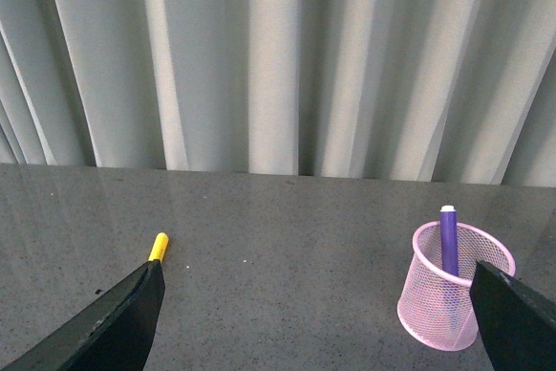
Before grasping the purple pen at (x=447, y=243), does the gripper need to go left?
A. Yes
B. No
B
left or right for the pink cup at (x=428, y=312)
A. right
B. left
A
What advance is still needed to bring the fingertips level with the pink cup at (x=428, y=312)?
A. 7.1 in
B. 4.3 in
A
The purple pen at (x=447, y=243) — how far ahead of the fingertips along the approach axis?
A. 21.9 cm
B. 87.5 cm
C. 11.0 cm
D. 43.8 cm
A
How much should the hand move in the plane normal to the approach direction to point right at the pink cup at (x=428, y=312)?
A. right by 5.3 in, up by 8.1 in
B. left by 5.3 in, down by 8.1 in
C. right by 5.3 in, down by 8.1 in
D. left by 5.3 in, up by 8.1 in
C
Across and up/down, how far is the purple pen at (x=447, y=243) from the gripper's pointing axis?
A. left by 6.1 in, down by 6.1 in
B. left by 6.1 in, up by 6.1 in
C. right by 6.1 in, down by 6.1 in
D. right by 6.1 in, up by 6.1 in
C
